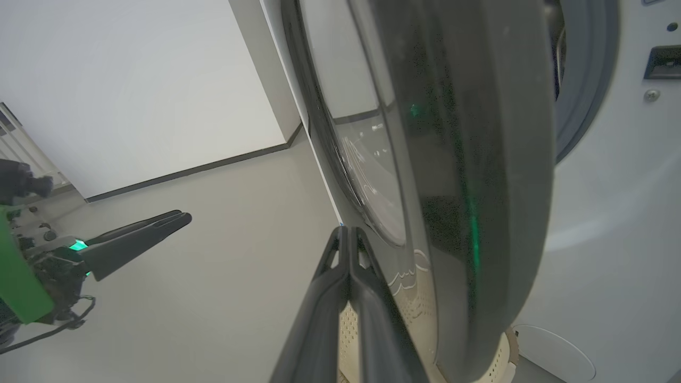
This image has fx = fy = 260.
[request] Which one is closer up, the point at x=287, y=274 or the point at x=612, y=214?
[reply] point at x=612, y=214
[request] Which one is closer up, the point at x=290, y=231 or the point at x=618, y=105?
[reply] point at x=618, y=105
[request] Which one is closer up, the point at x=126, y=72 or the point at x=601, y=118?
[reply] point at x=601, y=118
